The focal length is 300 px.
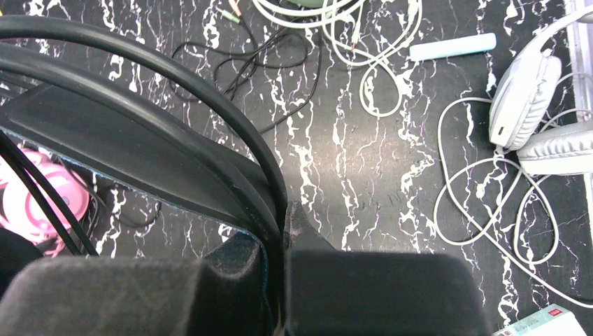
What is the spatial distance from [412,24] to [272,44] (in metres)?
0.219

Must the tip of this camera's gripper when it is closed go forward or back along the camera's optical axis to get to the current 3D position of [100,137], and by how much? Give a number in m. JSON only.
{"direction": "back", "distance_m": 0.063}

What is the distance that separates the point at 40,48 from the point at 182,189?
64.4 centimetres

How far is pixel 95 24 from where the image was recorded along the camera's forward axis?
1.710 feet

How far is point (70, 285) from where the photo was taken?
0.031m

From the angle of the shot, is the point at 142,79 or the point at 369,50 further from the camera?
the point at 142,79

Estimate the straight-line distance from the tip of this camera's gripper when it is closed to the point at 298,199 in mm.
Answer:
320

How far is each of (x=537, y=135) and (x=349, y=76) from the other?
0.860 feet

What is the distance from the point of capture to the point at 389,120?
0.459 meters

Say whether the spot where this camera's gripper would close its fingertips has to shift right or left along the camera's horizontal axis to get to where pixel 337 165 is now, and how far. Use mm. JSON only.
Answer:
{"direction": "right", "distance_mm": 70}

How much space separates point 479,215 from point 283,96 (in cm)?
34.2

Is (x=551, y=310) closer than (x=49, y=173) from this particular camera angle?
Yes

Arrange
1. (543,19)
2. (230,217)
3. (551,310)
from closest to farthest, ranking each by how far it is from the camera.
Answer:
(230,217)
(551,310)
(543,19)

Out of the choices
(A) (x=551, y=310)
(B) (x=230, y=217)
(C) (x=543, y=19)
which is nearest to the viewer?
(B) (x=230, y=217)

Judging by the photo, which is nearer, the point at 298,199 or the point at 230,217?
the point at 230,217

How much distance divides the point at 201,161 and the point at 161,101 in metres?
0.471

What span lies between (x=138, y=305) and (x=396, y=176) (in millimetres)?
455

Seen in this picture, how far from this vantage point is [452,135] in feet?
1.470

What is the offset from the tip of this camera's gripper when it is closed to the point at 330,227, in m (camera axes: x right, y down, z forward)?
(0.059, 0.068, 0.312)

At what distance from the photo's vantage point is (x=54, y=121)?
84 mm

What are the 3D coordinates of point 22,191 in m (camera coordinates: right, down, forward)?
(-0.382, 0.028, 0.417)

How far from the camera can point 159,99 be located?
50.1 centimetres

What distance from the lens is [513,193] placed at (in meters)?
0.434

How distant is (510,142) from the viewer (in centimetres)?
39.0

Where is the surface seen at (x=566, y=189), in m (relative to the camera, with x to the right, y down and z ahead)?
(0.384, 0.026, 0.427)

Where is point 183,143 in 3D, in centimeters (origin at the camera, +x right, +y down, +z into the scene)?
(-3.2, -0.8, 8.5)

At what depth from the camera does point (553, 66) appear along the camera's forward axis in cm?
34.9
